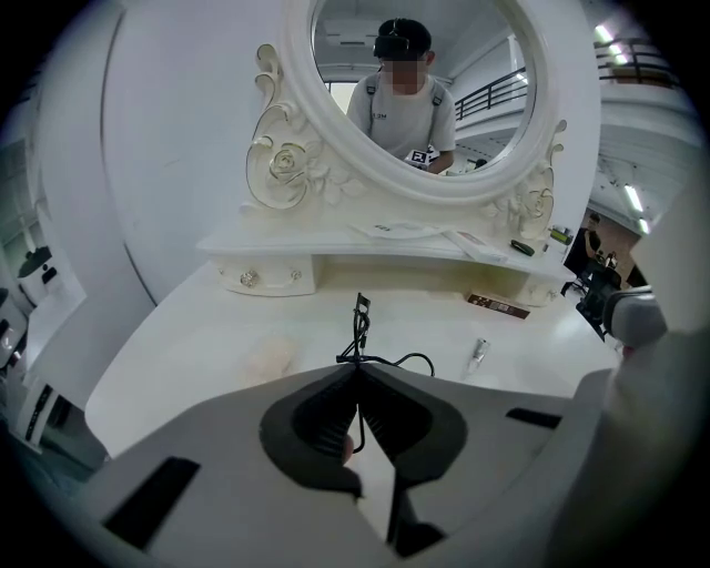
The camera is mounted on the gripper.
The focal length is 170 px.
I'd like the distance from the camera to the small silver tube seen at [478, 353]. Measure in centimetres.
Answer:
~17.9 cm.
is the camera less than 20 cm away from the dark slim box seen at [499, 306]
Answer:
No.
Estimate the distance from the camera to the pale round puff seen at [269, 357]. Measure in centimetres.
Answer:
~16.5 cm.
